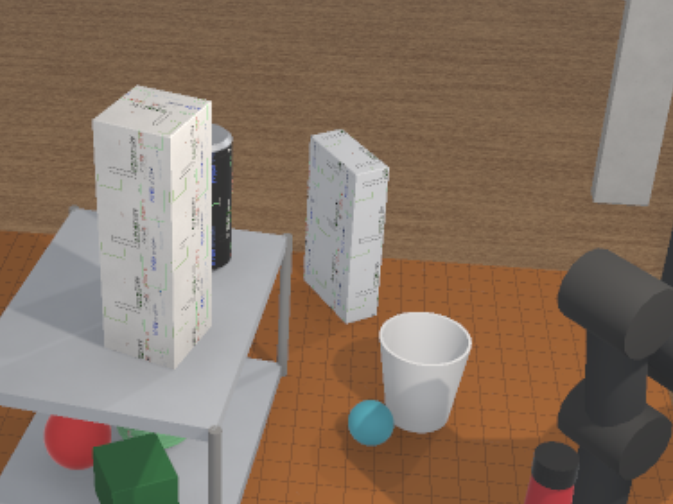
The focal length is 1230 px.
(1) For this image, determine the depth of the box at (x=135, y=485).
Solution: ~1051 mm.
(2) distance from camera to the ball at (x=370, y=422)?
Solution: ~1191 mm.
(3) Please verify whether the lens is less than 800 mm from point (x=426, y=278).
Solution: No.
